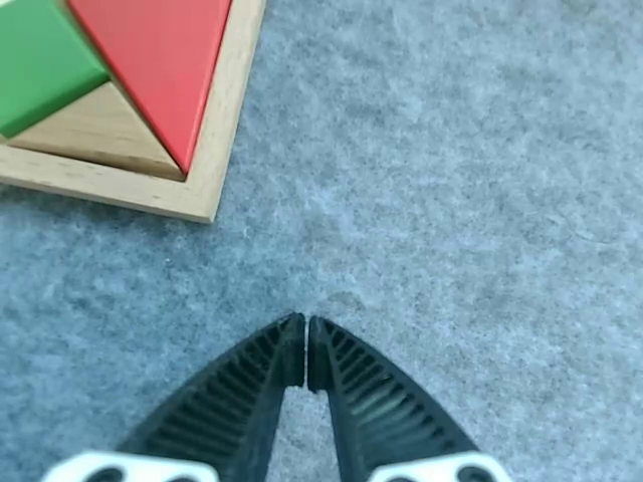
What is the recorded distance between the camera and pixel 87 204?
138 mm

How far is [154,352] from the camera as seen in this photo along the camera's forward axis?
13.2 cm

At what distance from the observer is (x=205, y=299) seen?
137mm

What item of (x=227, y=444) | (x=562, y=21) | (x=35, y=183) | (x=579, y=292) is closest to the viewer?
(x=227, y=444)

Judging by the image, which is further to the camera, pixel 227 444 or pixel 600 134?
pixel 600 134

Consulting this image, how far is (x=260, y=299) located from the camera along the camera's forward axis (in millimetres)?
140

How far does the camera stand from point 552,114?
0.169m

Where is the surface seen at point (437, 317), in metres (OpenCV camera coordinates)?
(0.034, 0.025, 0.147)

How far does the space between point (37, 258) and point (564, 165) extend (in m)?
0.176

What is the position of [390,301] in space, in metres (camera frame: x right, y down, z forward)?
(0.019, 0.019, 0.146)

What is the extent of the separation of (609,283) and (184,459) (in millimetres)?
147

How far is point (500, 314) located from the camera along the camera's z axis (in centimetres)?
15.1

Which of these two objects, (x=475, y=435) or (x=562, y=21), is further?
(x=562, y=21)

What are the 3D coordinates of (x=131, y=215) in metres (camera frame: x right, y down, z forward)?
(-0.062, -0.008, 0.139)

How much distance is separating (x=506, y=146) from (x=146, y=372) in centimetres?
14.1

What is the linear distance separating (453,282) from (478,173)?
0.040 metres

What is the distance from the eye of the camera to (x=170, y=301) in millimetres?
136

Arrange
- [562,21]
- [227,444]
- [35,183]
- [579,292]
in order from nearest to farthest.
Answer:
[227,444] → [35,183] → [579,292] → [562,21]

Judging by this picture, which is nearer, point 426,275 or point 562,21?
point 426,275

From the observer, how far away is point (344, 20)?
16.5cm

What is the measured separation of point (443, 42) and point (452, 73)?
1.3 centimetres

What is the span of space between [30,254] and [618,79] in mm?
214

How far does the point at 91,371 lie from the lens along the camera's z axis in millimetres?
129
